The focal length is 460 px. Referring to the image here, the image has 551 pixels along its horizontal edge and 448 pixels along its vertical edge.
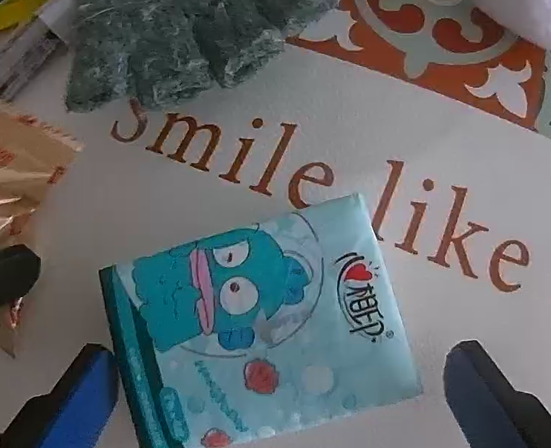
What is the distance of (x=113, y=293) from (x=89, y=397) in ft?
0.093

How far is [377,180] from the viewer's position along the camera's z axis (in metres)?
0.137

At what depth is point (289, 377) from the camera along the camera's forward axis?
10.0cm

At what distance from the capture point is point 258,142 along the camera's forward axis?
0.146 m

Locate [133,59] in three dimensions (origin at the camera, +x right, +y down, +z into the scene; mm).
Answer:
(-41, -48, 123)

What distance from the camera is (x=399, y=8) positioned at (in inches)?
6.04

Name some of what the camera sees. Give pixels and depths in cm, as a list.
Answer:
- blue tissue pack [263, 328]: 10.3 cm

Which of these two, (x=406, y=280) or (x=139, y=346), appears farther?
(x=406, y=280)

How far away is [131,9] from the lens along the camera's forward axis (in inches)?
5.04

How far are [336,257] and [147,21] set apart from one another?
0.089 meters

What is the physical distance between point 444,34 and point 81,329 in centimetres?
16.2

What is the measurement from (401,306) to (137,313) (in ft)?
0.238

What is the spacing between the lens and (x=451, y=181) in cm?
13.4

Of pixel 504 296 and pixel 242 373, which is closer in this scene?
pixel 242 373

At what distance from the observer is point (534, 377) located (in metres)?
0.116

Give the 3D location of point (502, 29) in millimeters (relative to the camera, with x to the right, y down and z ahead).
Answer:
(86, -73, 147)

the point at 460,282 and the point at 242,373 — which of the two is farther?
the point at 460,282

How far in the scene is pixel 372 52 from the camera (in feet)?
0.491
